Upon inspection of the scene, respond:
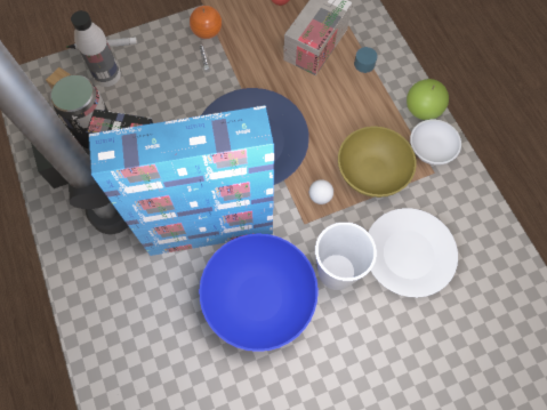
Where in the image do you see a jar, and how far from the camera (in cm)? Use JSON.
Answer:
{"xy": [77, 105], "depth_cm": 83.6}

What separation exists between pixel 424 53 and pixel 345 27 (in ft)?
3.52

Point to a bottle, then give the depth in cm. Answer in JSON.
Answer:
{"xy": [95, 49], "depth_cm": 90.1}

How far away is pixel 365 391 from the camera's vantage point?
2.653ft

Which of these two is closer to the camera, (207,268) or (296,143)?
(207,268)

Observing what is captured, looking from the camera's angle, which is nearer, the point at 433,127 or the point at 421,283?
the point at 421,283

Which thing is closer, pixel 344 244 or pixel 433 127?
pixel 344 244

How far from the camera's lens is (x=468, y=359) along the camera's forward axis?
82.6 centimetres

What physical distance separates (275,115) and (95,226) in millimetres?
357

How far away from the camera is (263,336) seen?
81.9 cm

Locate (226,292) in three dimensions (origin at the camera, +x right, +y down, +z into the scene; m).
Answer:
(-0.072, 0.135, 0.850)

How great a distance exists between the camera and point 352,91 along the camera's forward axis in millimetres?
993

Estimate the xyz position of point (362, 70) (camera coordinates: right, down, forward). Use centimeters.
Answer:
(16.1, -24.4, 100.1)

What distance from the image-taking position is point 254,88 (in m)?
0.97

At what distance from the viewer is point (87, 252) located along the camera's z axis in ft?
2.90

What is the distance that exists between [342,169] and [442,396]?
1.216 feet

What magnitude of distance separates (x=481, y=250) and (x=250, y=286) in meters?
0.37

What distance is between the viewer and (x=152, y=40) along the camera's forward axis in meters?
1.03

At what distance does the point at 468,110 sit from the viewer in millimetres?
1903
